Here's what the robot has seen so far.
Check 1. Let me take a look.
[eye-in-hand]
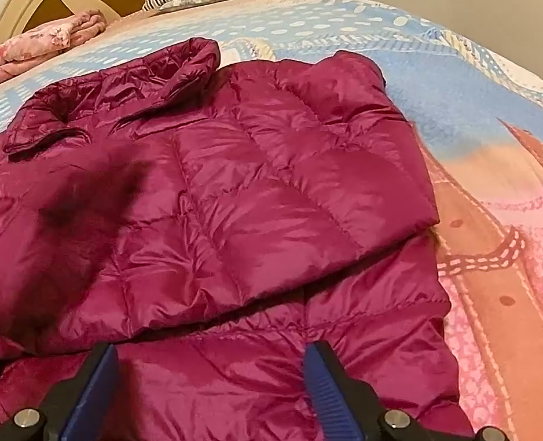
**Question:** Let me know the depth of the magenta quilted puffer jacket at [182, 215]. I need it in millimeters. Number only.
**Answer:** 170

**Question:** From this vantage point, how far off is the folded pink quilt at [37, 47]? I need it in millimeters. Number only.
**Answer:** 932

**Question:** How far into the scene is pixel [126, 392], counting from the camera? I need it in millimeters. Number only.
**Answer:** 109

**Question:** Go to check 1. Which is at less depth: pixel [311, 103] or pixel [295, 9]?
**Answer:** pixel [311, 103]

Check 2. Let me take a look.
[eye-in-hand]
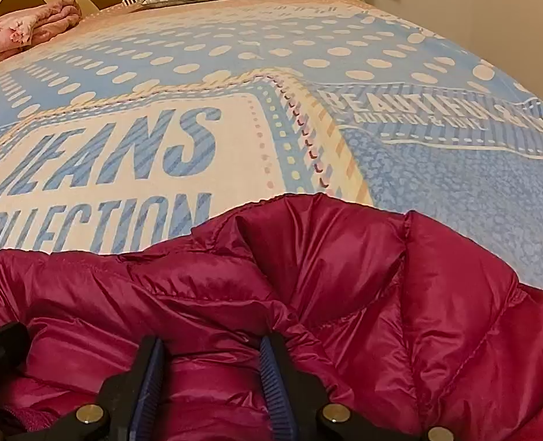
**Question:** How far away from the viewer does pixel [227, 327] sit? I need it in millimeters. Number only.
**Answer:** 113

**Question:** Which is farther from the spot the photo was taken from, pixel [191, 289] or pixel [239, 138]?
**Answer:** pixel [239, 138]

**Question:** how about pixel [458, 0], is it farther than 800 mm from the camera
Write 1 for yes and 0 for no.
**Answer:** 1

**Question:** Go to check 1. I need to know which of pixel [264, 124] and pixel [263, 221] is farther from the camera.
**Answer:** pixel [264, 124]

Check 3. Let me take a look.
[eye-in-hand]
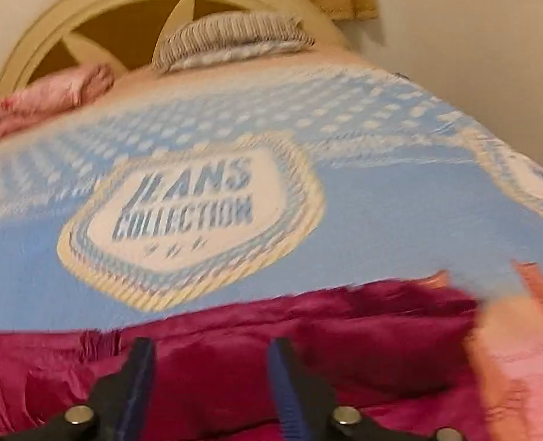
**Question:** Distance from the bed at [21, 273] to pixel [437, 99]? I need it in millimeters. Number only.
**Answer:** 802

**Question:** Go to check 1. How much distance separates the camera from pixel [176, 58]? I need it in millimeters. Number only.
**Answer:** 338

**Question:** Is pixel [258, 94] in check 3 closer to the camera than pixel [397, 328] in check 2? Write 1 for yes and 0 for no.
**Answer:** 0

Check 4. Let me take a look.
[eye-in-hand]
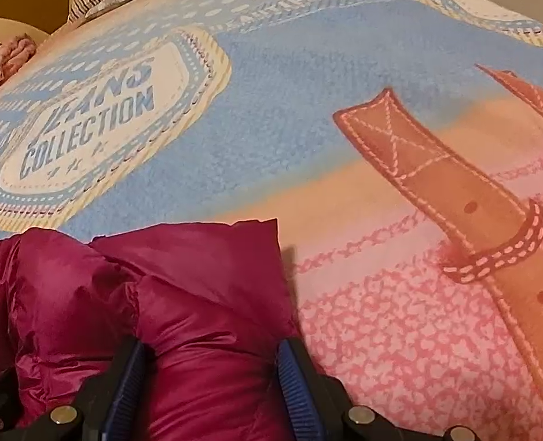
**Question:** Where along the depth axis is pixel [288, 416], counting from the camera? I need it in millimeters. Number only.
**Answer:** 94

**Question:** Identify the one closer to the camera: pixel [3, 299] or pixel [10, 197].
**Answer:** pixel [3, 299]

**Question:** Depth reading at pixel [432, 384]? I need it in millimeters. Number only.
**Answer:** 103

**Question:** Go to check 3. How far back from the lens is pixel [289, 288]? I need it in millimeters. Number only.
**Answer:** 292

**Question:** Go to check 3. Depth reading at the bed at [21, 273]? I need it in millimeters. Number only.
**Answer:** 340

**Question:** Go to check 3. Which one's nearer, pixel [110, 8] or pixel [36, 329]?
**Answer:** pixel [36, 329]

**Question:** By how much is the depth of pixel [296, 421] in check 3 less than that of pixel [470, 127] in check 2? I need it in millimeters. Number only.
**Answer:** 173

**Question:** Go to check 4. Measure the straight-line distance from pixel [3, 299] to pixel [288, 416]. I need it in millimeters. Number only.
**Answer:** 126

